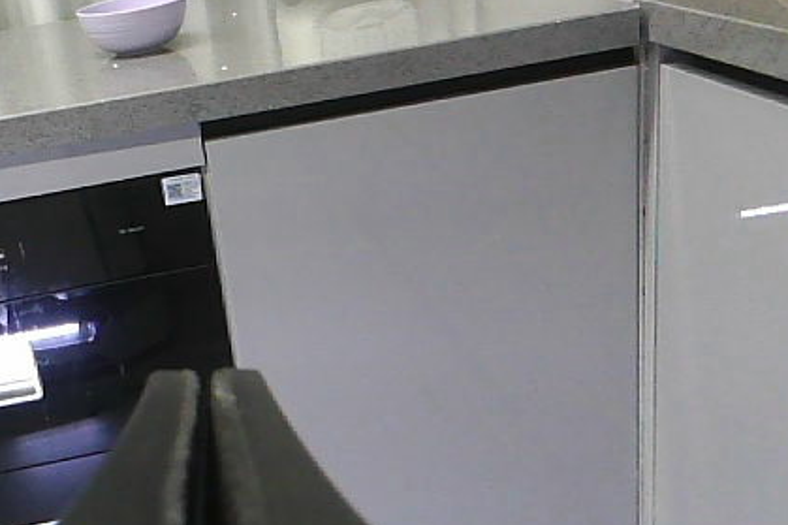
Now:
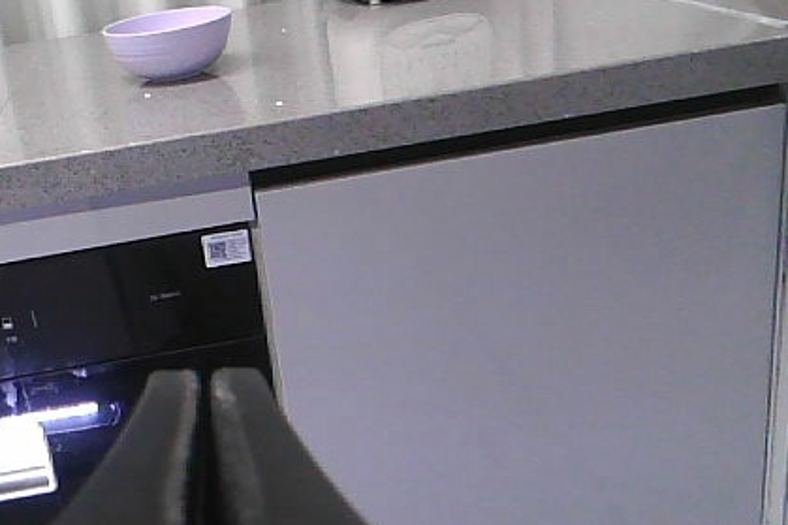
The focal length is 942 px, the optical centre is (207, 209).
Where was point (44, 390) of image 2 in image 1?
[31, 311]
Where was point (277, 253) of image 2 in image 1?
[224, 192]
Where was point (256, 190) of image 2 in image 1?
[206, 140]
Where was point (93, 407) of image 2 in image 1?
[74, 327]
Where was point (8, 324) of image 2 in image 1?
[0, 255]
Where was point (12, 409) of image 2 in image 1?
[4, 327]
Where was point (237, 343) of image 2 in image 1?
[192, 270]
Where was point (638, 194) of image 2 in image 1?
[518, 141]
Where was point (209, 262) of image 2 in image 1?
[168, 201]
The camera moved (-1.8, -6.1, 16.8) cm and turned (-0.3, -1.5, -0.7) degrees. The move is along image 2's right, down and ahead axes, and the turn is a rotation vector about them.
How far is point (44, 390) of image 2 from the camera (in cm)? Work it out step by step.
In image 1: (31, 311)
Lens distortion: small
Corrected for the turn = (31, 311) rotated by (0.3, 1.5, 0.7) degrees = (55, 304)
Shift in y = 304 - 390 = -86 px
Pixels from centre = 304 - 209 = 95 px
Depth = (focal length * move down - pixels from centre * move ahead) / shift = (942 * (-6.1) - 95 * 16.8) / (-86) = (-5746.2 - 1596) / (-86) = -7342.2 / (-86) = 85.4 cm
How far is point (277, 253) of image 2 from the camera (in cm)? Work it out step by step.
In image 1: (224, 192)
Lens distortion: small
Corrected for the turn = (224, 192) rotated by (0.3, 1.5, 0.7) degrees = (249, 187)
Shift in y = 187 - 253 = -66 px
Pixels from centre = 187 - 209 = -22 px
Depth = (focal length * move down - pixels from centre * move ahead) / shift = (942 * (-6.1) - (-22) * 16.8) / (-66) = (-5746.2 - (-369.6)) / (-66) = -5376.6 / (-66) = 81.5 cm
